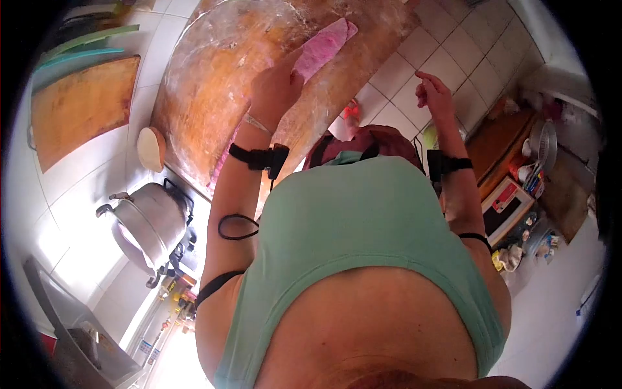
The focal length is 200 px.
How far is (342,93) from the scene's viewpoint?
1.416 ft

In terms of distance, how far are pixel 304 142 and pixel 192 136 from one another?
38.8cm

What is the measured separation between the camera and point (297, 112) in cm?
47.1

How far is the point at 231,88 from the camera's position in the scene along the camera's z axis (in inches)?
18.38

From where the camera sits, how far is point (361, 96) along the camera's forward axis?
3.853ft

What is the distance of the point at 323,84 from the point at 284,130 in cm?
16.0

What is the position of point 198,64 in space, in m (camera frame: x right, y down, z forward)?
(-0.334, -0.395, 0.430)

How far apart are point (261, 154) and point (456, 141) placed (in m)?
0.401

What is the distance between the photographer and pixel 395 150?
15.96 inches

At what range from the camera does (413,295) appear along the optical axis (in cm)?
14.5

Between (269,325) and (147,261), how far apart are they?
60.9 centimetres

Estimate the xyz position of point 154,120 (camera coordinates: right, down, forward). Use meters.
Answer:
(-0.595, -0.289, 0.549)

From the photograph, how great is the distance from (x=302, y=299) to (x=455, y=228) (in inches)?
13.51

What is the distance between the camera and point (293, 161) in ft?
1.828

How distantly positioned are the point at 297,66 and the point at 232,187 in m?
0.295

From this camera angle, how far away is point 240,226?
35.3 cm

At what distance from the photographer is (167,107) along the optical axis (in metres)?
0.515

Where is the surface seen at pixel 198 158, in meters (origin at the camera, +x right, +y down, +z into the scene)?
(-0.382, -0.130, 0.603)
